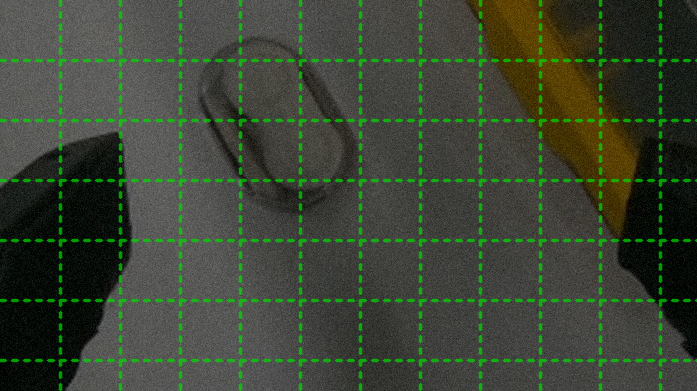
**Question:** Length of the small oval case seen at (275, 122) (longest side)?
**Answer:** About 64 mm.

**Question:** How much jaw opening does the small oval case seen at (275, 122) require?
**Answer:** About 40 mm.

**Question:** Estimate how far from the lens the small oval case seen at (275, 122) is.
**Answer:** About 201 mm.

